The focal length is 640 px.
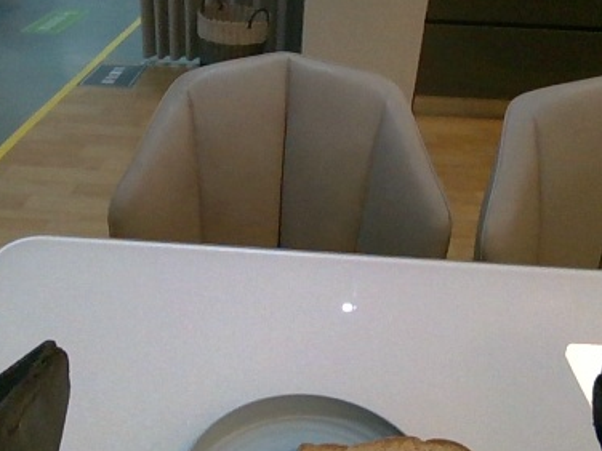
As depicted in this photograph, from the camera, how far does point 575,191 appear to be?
0.94m

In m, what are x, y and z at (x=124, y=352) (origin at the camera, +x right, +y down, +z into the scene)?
(-0.177, 0.128, 0.631)

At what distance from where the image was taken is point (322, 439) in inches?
20.72

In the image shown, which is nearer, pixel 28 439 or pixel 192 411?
pixel 28 439

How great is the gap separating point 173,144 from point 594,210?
0.62m

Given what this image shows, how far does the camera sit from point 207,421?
55.1 cm

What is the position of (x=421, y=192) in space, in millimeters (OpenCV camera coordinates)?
(166, -45, 890)

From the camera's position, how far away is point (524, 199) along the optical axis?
2.932 feet

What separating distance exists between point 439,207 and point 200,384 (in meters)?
0.44

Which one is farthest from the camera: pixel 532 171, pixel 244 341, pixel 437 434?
pixel 532 171

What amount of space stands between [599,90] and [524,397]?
0.57 metres

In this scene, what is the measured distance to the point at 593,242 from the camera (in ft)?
3.18

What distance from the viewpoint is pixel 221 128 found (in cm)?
93.2

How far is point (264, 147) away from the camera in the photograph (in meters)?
0.95

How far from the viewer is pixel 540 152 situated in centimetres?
92.4

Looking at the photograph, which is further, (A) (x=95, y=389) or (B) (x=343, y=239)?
(B) (x=343, y=239)

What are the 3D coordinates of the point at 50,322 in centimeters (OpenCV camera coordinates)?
(-26.8, 10.4, 66.9)

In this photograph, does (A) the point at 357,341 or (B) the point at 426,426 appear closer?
(B) the point at 426,426

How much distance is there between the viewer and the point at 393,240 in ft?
3.02

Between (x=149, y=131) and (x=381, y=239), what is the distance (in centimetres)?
37.0

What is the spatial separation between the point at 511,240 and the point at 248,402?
0.49 meters

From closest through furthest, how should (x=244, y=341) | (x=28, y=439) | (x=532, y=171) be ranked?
(x=28, y=439) < (x=244, y=341) < (x=532, y=171)

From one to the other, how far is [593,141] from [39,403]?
0.99 metres
